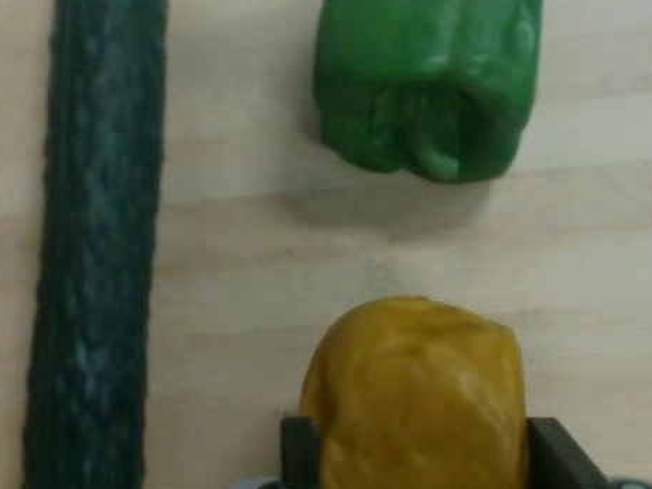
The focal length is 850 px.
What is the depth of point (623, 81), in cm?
29.1
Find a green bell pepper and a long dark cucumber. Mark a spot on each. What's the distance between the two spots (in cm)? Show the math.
Green bell pepper: at (427, 62), depth ~ 23.2 cm
Long dark cucumber: at (95, 289), depth ~ 25.5 cm
Difference in the image plane ~ 11.3 cm
Depth difference = 25.5 - 23.2 = 2.3 cm
Distance = sqrt(difference in the image plane**2 + depth difference**2) = sqrt(11.3**2 + 2.3**2) = 11.5 cm
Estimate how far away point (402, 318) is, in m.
0.182
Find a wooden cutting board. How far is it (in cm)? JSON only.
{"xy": [259, 276], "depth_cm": 28.8}
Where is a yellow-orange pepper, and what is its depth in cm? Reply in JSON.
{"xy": [420, 437], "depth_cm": 16.5}
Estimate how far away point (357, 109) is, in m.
0.253
